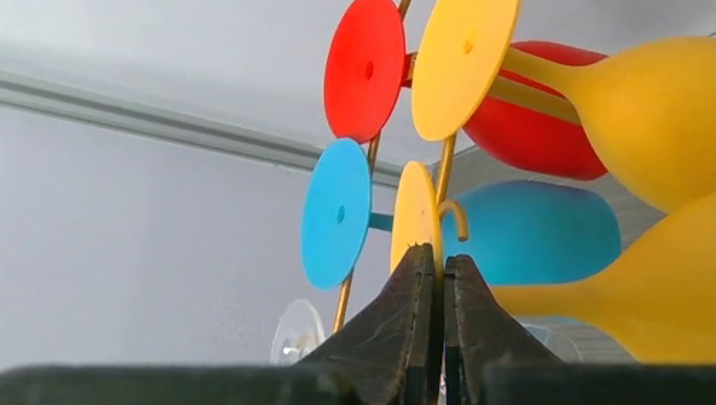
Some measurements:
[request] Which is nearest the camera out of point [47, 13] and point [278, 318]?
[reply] Point [47, 13]
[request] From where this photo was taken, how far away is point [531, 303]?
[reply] About 5.7 inches
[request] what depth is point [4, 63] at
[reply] About 26.8 inches
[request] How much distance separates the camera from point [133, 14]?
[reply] About 22.5 inches
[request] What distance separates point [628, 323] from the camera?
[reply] About 5.8 inches
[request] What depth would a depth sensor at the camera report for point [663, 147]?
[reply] About 8.3 inches
